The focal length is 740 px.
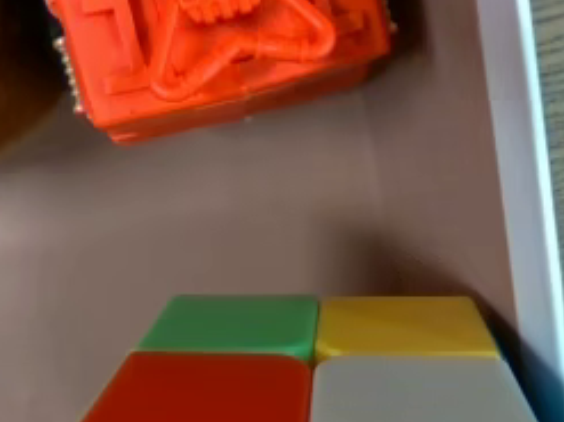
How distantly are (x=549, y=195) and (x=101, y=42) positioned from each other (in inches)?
2.43

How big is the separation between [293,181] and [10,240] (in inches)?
2.58

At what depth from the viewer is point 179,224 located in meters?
0.173

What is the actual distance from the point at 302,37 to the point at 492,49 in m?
0.024

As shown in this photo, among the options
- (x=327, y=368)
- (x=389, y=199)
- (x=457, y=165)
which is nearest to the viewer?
(x=327, y=368)

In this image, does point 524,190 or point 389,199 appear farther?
point 389,199

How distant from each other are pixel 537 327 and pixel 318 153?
87mm

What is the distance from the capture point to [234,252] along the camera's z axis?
174 mm

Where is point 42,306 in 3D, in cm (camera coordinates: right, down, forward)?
(-5.5, 2.2, 17.3)

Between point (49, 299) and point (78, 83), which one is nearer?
point (78, 83)

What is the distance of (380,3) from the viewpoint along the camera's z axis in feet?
0.331

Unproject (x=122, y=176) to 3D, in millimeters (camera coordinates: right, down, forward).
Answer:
(-36, -8, 171)

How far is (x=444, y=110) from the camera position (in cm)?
11.3

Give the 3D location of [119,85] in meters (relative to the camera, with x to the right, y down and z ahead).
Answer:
(-0.021, -0.017, 0.100)

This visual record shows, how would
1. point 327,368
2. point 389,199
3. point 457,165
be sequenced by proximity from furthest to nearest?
point 389,199 → point 457,165 → point 327,368

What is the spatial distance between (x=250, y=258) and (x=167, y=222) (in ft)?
0.068

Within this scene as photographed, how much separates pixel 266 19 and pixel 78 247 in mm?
93

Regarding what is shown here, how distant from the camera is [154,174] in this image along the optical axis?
0.171m

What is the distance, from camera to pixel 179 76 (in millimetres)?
99

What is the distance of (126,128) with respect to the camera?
0.375ft

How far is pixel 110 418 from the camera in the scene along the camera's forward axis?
80 mm

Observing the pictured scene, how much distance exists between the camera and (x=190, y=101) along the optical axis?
100 mm
